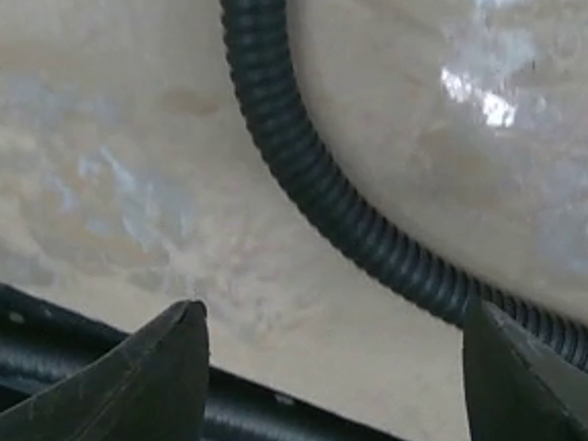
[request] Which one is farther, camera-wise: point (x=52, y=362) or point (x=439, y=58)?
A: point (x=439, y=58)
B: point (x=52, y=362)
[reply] B
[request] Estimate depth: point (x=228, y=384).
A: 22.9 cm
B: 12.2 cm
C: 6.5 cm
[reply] A
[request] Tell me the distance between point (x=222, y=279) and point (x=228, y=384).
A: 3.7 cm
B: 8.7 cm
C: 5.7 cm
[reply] A
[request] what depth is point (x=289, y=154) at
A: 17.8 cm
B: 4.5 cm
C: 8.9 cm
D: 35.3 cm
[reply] A
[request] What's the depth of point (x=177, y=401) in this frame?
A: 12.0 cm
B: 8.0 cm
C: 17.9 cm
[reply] A
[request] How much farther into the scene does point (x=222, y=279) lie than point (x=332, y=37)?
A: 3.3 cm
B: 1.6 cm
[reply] A
